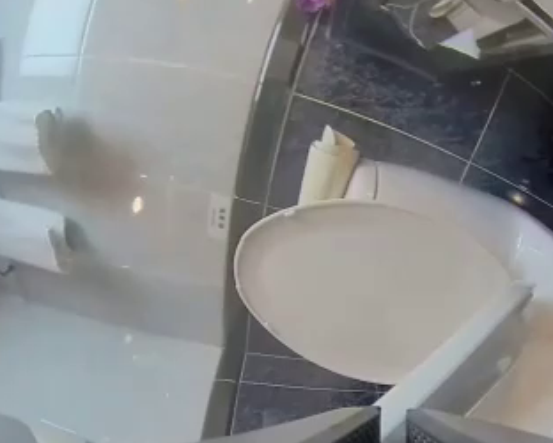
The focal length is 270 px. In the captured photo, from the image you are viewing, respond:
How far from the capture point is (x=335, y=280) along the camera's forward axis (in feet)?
1.33

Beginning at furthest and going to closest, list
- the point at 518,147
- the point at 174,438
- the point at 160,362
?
the point at 160,362, the point at 174,438, the point at 518,147

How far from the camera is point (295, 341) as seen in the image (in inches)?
18.27

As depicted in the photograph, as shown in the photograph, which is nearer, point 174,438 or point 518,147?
point 518,147

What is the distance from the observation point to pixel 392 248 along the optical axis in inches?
13.97

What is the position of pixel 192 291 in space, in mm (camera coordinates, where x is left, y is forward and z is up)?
(222, 712, -171)

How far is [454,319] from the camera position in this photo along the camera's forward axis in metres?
0.35

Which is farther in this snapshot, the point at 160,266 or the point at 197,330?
the point at 197,330

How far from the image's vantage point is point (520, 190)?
0.48m

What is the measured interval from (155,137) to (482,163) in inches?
27.75

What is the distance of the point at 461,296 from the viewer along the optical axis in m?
0.33

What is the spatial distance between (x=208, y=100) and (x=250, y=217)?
0.25 meters

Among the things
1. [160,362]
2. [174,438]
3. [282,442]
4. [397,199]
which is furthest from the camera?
[160,362]

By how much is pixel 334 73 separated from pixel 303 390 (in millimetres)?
769

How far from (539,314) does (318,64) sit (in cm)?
57.2

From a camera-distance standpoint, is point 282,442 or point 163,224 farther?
point 163,224

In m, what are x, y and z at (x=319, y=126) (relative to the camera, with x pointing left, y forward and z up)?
(-0.076, 0.528, 0.187)

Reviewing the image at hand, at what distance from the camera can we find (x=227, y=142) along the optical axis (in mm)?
566

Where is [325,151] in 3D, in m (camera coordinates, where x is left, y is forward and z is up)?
(-0.078, 0.462, 0.121)

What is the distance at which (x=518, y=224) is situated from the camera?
33.4cm

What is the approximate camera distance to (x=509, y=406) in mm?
255

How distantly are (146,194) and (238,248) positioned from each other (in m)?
0.31

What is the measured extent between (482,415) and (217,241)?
2.125ft
